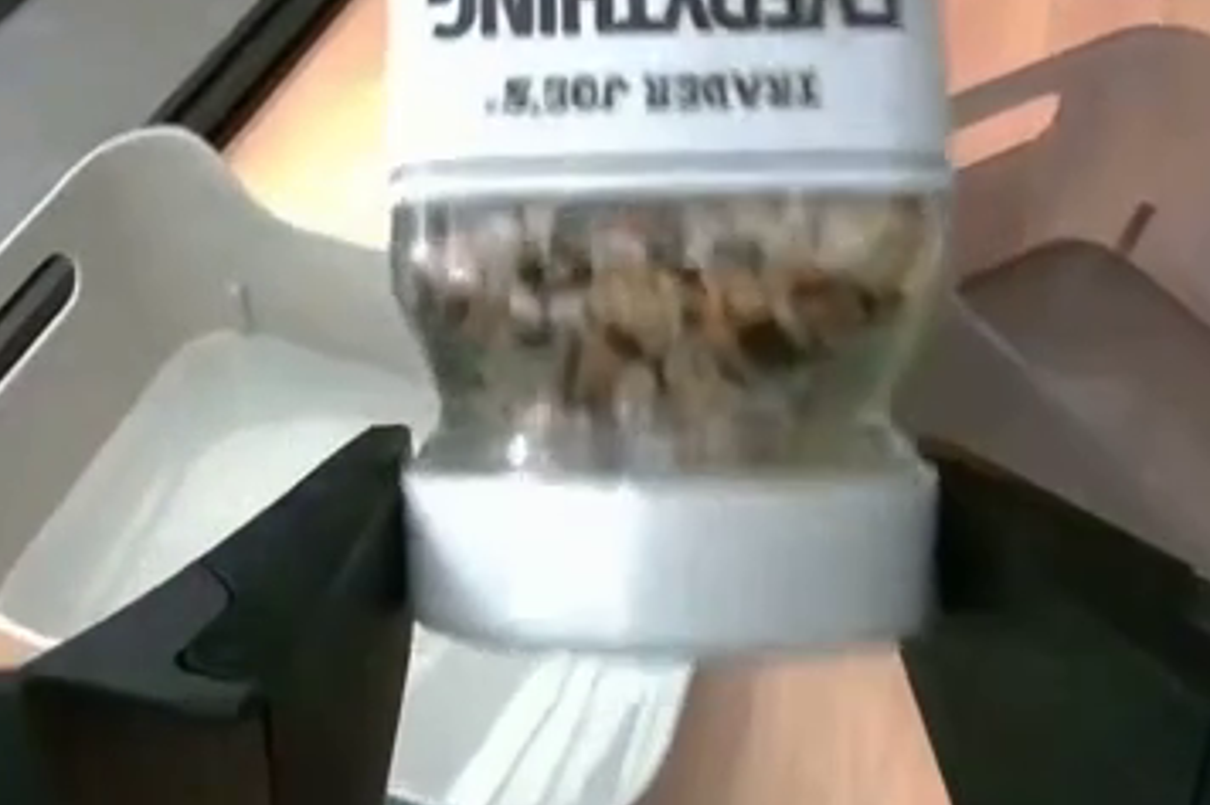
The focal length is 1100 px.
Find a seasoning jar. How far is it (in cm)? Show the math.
Pixel: (671, 90)
Endpoints: (392, 163), (946, 163)
Size in the image = 946 − 392 = 554 px
Actual size ≈ 4.2 cm
Distance = focal length × actual size ÷ size in the image = 1100 × 4.2 ÷ 554 = 8.3 cm
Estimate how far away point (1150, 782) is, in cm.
6.4
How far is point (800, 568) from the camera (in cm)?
8.3
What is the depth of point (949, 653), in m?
0.09
